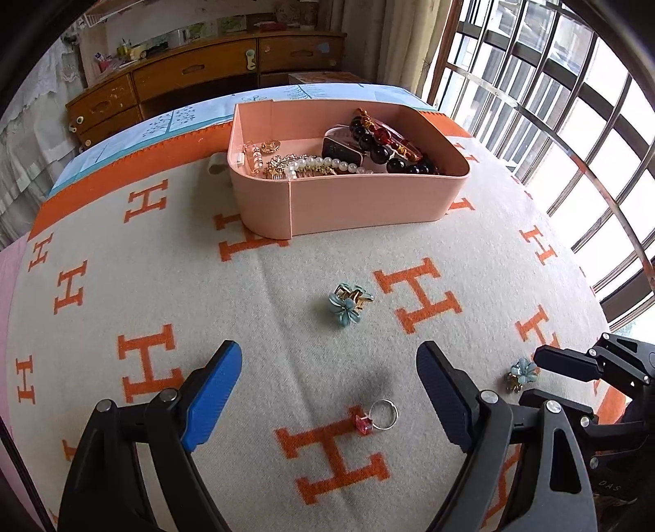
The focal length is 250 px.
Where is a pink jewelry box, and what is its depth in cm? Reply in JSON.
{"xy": [285, 209], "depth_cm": 14.0}
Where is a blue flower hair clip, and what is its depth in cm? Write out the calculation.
Pixel: (346, 302)
Edge pixels: (331, 293), (360, 312)
Size in pixels = sqrt((360 - 331)^2 + (312 - 293)^2) = 35 px
Physical size ≈ 1.8 cm
Distance from the camera = focal length * physical size / size in pixels = 250 * 1.8 / 35 = 12.9 cm
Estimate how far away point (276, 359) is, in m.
0.126
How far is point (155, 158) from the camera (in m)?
0.211
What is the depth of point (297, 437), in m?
0.106
